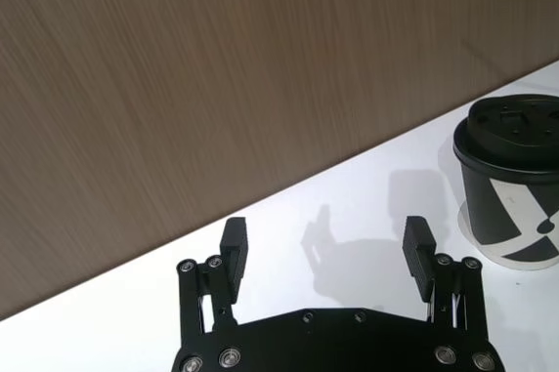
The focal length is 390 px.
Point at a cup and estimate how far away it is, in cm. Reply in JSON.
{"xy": [530, 183], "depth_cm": 21.7}
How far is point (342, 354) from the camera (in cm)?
11.4
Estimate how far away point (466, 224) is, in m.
0.318
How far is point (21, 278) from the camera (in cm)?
33.1
